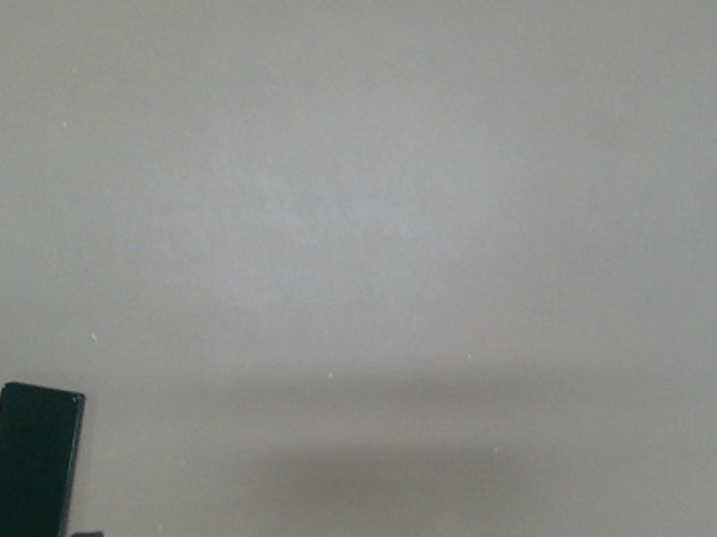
Checking: how far is pixel 543,225 from my camera right now? I need it in cm. Format: JSON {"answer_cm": 55.8}
how far apart pixel 592,481 and pixel 171,373
I need it in cm. Format: JSON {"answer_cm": 38.4}
What is the distance between pixel 114,99 and pixel 543,225, measured point to point? I need it in cm. Format: JSON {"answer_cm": 38.7}
For this image, determine the depth of pixel 132,59. I need it in cm. Format: JSON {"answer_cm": 55.8}
Looking at this photo, what's the depth of pixel 581,5? I need it in cm. Format: JSON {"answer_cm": 56.2}
Distance of pixel 114,99 from the lens? I need it in cm. Format: JSON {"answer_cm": 55.7}
the depth at pixel 592,481? I need it in cm. Format: JSON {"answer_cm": 55.2}
I'm checking: pixel 441,322 further than 43 cm from the camera? Format: JSON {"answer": true}
